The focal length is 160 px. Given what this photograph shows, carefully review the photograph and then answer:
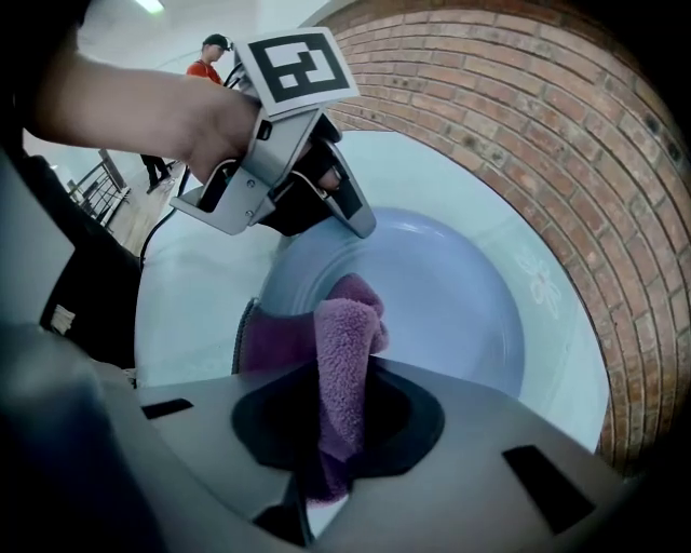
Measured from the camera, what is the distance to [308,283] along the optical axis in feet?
0.48

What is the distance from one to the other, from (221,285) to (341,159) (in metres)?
0.16

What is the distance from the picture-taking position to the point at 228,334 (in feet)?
0.41

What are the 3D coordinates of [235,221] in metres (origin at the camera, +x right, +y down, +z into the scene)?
(-0.078, -0.038, 0.102)

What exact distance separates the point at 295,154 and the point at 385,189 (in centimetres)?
22.7

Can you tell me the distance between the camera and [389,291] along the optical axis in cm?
15.8

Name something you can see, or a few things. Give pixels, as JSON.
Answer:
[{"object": "cloth", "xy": [342, 329]}]

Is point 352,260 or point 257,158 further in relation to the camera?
point 352,260

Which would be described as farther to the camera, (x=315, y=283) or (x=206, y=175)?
(x=315, y=283)

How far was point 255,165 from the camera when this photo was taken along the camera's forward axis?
79 millimetres

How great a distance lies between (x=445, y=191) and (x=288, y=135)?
0.34m

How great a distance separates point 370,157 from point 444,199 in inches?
8.05

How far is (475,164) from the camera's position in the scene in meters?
0.36

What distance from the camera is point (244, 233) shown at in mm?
184

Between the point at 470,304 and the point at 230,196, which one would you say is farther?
the point at 470,304

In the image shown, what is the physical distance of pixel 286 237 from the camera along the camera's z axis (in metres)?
0.18

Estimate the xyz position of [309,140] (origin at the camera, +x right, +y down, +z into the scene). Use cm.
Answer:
(-2.4, -9.1, 9.2)

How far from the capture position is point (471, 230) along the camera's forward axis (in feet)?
0.75
